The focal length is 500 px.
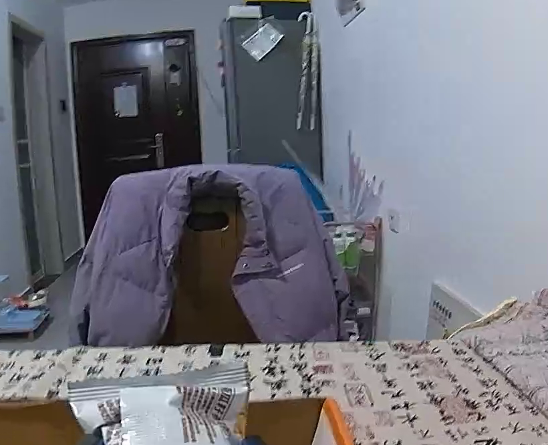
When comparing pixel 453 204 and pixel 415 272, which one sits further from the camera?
pixel 415 272

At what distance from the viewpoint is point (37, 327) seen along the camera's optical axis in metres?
2.467

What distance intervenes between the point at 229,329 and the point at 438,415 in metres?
0.734

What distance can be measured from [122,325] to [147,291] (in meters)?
0.095

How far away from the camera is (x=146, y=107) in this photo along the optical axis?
450.5 cm

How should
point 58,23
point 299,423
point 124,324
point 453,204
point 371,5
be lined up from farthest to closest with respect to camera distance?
point 58,23, point 371,5, point 453,204, point 124,324, point 299,423

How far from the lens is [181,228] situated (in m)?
1.057

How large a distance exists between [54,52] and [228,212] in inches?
146.38

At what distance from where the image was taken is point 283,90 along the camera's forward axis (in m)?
2.945

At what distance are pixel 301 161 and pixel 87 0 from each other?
9.282 ft

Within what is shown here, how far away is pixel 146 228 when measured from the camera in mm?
1066

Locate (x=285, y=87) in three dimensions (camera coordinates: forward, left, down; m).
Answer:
(2.942, -0.093, -0.816)

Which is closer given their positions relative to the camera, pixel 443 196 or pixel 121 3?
pixel 443 196

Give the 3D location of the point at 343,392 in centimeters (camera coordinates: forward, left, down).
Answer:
(45.0, -7.0, 15.7)

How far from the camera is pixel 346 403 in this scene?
16.81 inches

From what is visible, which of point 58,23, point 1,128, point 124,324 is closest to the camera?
point 124,324

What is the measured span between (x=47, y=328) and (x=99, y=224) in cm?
187.0

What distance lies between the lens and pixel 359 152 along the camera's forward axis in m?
2.260

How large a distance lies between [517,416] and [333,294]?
72.6cm

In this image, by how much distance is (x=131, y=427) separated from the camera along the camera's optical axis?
123 millimetres

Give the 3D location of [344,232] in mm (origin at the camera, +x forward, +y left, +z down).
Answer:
(1917, -272, 31)

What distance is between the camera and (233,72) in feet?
9.516

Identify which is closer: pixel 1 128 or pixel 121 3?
pixel 1 128
